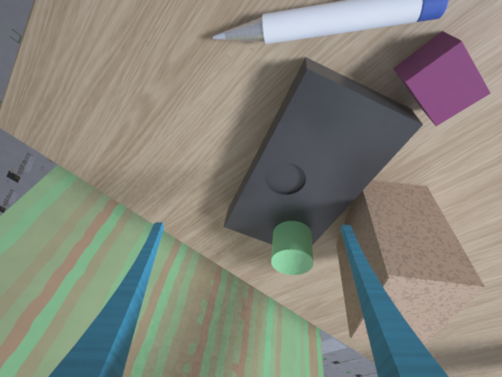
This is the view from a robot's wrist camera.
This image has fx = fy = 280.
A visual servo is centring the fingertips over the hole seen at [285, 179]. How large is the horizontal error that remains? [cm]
1.9
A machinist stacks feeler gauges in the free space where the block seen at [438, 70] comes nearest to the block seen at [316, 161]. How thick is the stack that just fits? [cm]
0.4
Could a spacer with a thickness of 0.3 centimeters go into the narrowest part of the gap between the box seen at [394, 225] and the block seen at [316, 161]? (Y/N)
Y.
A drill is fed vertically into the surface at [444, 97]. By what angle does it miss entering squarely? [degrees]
0
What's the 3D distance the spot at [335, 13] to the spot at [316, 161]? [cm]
8.4
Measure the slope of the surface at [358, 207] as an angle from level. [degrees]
90
